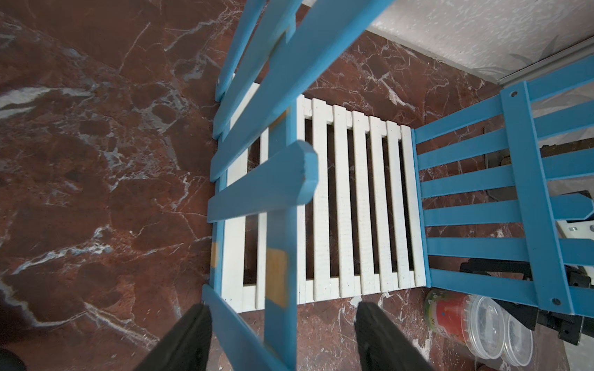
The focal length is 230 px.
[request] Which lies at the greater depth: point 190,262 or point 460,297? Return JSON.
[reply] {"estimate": "point 460,297"}
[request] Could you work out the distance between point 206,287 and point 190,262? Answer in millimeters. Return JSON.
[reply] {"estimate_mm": 26}
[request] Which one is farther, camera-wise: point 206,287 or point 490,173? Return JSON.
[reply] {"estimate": "point 490,173"}
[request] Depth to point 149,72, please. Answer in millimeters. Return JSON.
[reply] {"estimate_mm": 209}
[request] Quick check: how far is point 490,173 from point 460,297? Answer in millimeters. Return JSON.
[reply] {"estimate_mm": 146}
